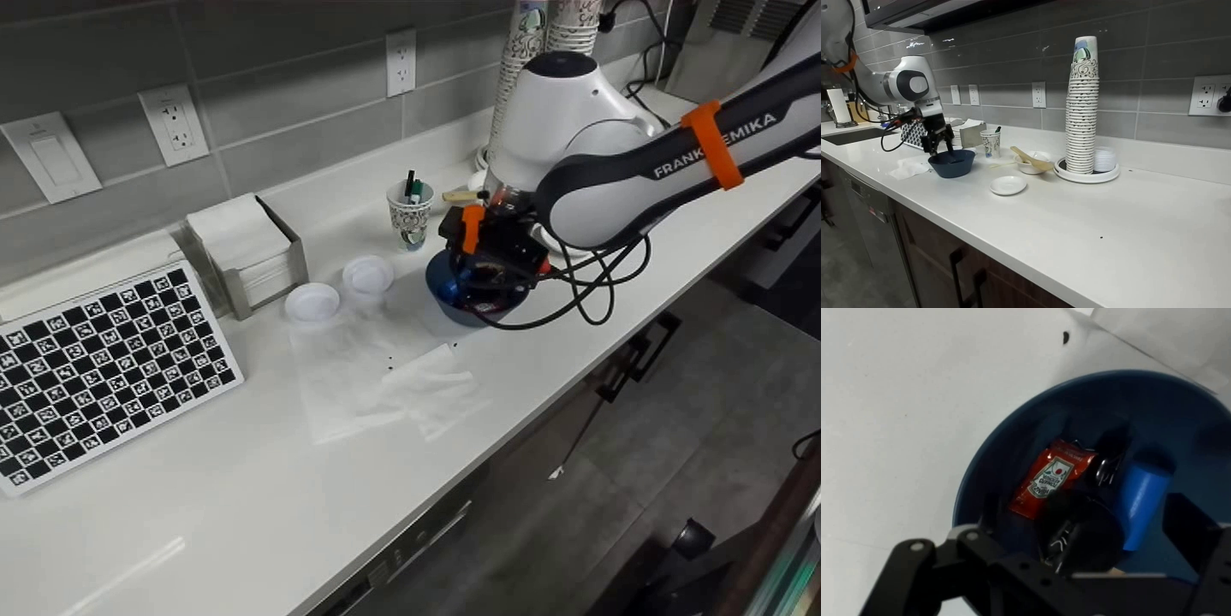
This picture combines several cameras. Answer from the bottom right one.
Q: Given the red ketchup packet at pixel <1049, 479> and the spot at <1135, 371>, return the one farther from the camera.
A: The red ketchup packet at pixel <1049, 479>.
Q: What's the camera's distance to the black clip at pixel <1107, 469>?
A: 21.1 cm.
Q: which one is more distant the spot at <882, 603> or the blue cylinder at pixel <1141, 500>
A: The blue cylinder at pixel <1141, 500>.
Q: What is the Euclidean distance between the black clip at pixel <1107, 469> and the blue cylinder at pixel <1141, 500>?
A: 3.0 cm.
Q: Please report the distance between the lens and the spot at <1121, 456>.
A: 21.5 cm.
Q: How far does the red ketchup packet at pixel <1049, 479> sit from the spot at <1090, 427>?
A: 4.5 cm.
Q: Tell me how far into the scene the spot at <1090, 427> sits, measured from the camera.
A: 21.4 cm.
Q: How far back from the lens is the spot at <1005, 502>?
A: 22.1 cm.
